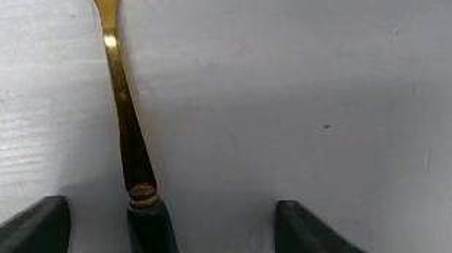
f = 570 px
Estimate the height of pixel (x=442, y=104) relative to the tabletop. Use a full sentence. Measured up from the tabletop, pixel (x=442, y=104) is at 0 millimeters.
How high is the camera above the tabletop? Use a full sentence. The lens's height over the tabletop is 135 millimeters.
